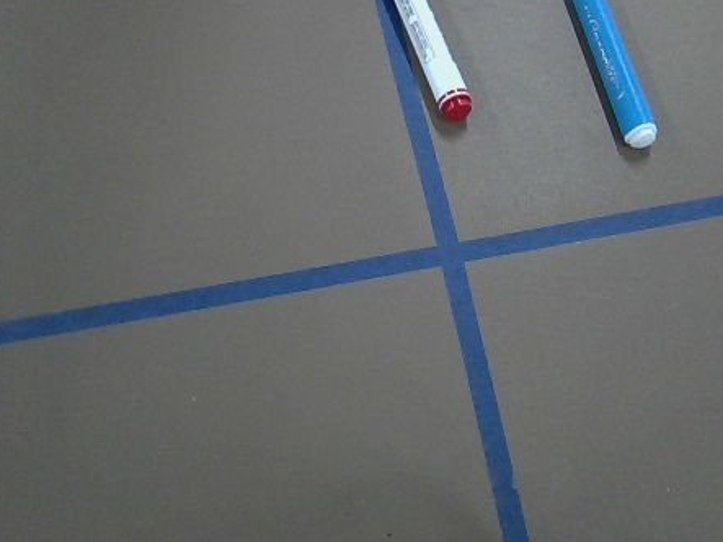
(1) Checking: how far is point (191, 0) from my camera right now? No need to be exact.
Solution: about 39 cm
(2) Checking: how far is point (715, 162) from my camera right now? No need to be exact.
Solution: about 35 cm
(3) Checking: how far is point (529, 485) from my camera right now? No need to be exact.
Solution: about 30 cm
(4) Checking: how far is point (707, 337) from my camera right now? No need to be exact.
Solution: about 31 cm
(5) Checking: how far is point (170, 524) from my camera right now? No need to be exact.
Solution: about 30 cm
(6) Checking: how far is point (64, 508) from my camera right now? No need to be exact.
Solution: about 30 cm
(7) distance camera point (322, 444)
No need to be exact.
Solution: about 31 cm
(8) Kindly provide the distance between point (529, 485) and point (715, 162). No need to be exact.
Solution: about 18 cm
